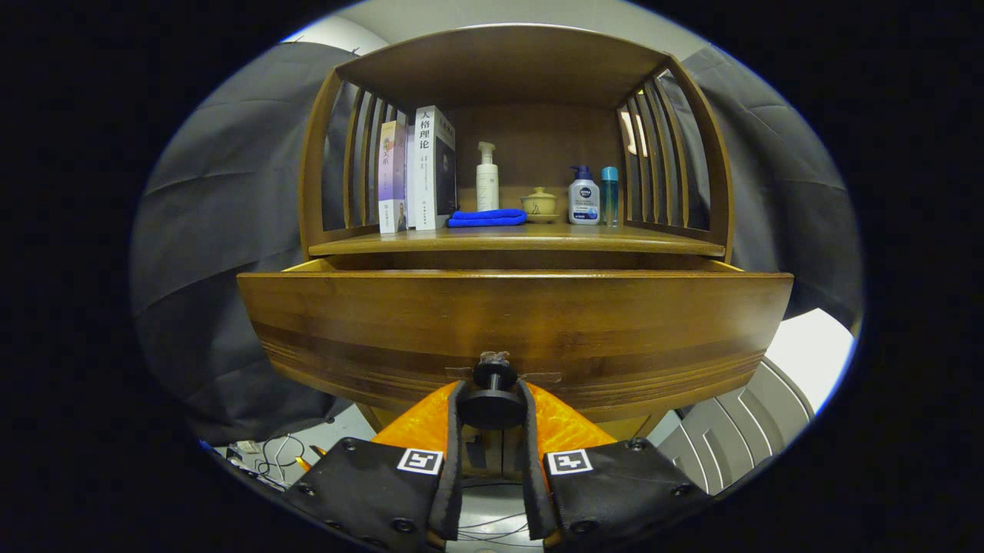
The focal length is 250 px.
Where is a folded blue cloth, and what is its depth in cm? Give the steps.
Position in the image: (487, 218)
Opposite edges: (448, 220), (527, 216)
Size in pixels = sqrt((527 - 448)^2 + (220 - 216)^2) = 79 px
True size ≈ 13.5 cm
Distance = focal length * true size / size in pixels = 250 * 13.5 / 79 = 42.7 cm
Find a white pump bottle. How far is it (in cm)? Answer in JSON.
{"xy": [487, 178], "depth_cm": 44.1}
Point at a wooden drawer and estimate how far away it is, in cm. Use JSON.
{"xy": [515, 322], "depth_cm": 15.4}
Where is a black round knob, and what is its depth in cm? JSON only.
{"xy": [493, 399], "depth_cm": 11.6}
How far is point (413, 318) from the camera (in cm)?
15.8
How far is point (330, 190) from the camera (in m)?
0.656
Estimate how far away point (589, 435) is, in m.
0.080
